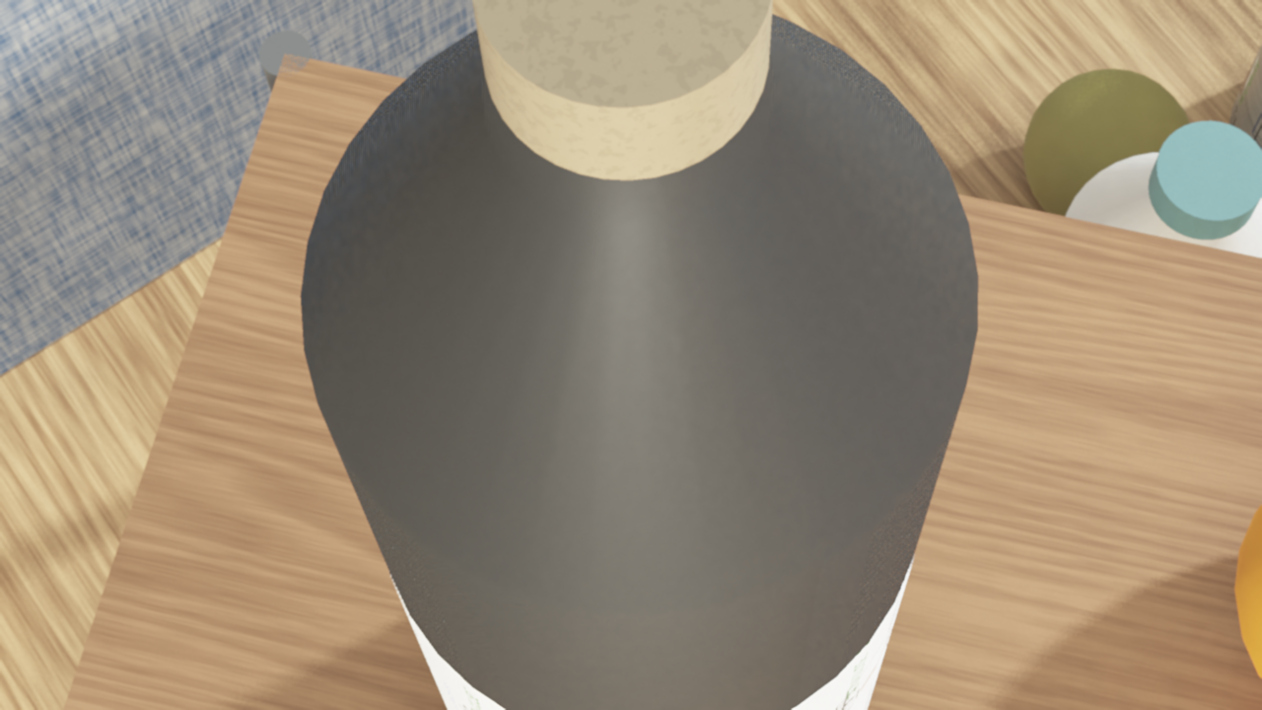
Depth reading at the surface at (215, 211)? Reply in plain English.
1100 millimeters from the camera.

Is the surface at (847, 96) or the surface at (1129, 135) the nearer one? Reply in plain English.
The surface at (847, 96), by the look of it.

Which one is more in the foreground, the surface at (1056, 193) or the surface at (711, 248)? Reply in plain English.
I'd say the surface at (711, 248).

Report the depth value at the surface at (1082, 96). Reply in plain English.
It's about 788 millimeters away.

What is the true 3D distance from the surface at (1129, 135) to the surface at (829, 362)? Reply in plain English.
Approximately 532 millimeters.

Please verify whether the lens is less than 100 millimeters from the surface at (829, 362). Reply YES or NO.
NO.

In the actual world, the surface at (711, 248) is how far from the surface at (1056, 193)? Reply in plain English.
It's about 560 millimeters.

